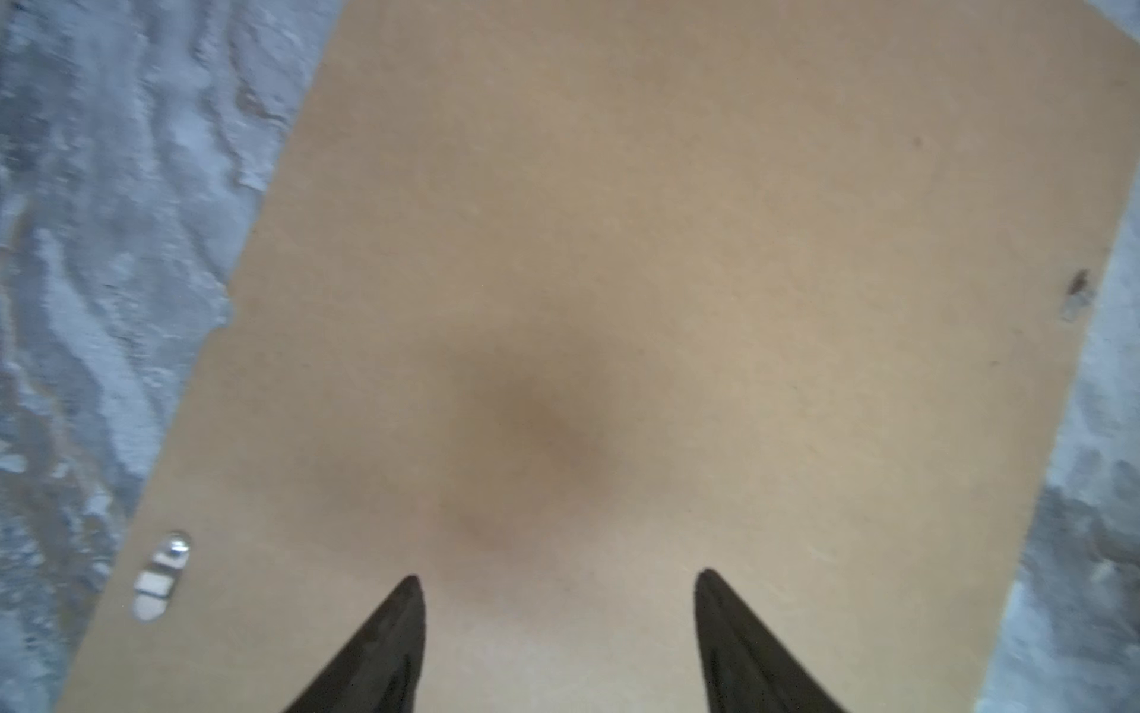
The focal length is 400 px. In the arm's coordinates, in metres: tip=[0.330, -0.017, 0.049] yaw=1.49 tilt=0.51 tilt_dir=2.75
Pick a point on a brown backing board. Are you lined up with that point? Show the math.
Brown backing board: pixel (616, 248)
Spot straight below the gripper: (535, 533)
Error right in the picture ≈ 0.028 m
Error up in the picture ≈ 0.090 m
Picture right, in the arm's axes = (cos(yaw), sin(yaw)) = (cos(1.49), sin(1.49)) = (0.081, 0.997)
Picture up, in the arm's axes = (-sin(yaw), cos(yaw)) = (-0.997, 0.081)
Move = error right × picture right + error up × picture up = 0.028 × (0.081, 0.997) + 0.090 × (-0.997, 0.081) = (-0.087, 0.035) m
Target = tip + move = (0.330, -0.017) + (-0.087, 0.035) = (0.243, 0.018) m
Length of the move = √((-0.087)² + 0.035²) = 0.094 m
Lined up (within 0.02 m)? 0.094 ≥ 0.02, so no
